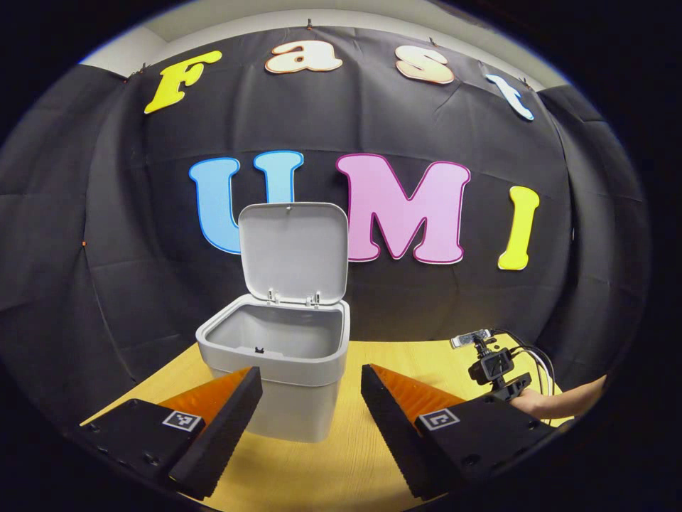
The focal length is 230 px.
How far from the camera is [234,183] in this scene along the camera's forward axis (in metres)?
0.529

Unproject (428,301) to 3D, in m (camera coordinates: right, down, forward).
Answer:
(0.269, 0.155, 0.647)

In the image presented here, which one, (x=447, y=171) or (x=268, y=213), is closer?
(x=268, y=213)

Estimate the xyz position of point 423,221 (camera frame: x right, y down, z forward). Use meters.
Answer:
(0.215, -0.101, 0.555)

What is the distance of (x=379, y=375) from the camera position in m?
0.122

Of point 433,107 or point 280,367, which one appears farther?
point 433,107

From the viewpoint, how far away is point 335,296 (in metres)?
0.412

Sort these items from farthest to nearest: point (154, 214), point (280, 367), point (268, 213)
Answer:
1. point (154, 214)
2. point (268, 213)
3. point (280, 367)

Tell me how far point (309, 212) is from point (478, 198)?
0.475 meters

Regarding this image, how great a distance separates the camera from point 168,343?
67.7 centimetres

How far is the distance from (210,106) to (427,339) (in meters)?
1.122

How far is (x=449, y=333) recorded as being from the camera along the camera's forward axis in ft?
2.296

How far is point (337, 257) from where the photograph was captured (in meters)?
0.390

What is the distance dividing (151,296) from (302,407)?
767 millimetres

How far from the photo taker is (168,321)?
68.2 cm

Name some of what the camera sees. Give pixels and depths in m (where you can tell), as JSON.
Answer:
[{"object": "garbage bin", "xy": [284, 370], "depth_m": 0.224}, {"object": "yellow wood desktop", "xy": [312, 469]}]

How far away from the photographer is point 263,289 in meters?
0.416

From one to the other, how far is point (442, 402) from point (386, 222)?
51.4cm
